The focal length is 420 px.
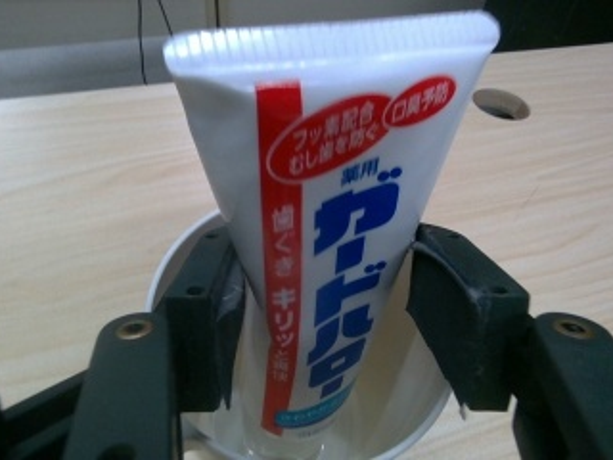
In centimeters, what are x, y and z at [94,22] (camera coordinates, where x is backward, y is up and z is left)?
(-106.1, 54.5, 55.6)

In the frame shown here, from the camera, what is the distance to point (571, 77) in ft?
1.333

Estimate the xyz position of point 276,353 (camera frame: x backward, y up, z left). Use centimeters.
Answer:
(-9.3, -2.8, 0.7)

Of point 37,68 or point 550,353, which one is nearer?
point 550,353

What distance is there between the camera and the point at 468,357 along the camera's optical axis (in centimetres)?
7.6

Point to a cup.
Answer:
[171, 267]

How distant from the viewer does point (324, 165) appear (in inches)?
2.67

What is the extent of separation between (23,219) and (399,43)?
0.794 feet

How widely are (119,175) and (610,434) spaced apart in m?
0.267

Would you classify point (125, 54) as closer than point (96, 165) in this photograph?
No

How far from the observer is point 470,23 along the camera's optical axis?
0.215 feet

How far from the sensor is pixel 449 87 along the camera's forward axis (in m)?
0.066

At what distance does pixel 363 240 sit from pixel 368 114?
26 millimetres

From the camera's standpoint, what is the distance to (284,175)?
0.067 meters

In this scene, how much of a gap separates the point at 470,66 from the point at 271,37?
3.1 centimetres

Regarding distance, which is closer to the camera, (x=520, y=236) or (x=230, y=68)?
(x=230, y=68)

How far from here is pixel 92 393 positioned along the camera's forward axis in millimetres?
53

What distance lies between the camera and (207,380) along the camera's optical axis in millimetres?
72
